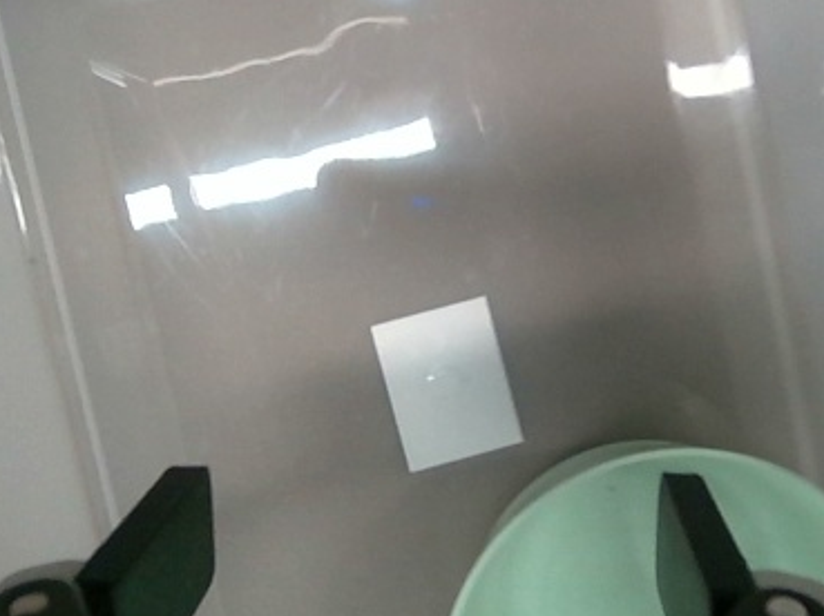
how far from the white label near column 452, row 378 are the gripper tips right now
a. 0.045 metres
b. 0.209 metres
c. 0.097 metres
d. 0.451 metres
c
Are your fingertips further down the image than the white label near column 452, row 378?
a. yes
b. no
a
